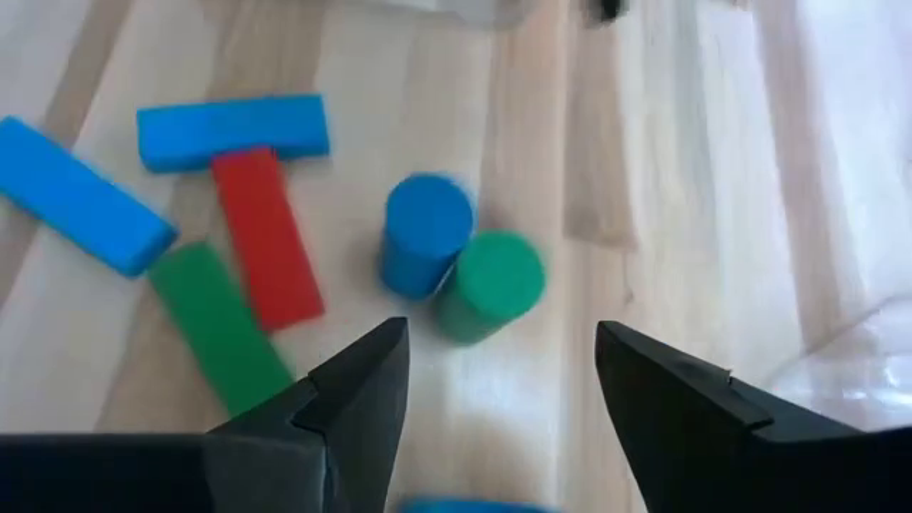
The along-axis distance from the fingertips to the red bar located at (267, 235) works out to 3.1 in.
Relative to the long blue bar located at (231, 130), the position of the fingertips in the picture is lower.
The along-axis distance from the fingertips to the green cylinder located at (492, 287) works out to 1.5 in.
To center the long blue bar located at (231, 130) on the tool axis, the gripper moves 4.4 in left and 1.5 in up.
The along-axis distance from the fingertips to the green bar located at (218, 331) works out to 2.1 in.
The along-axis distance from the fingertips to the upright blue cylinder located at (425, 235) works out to 1.8 in.
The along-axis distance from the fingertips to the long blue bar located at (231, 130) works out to 4.2 in.
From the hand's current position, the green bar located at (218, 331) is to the left.
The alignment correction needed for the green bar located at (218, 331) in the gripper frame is 4.1 in left and 1.2 in down.
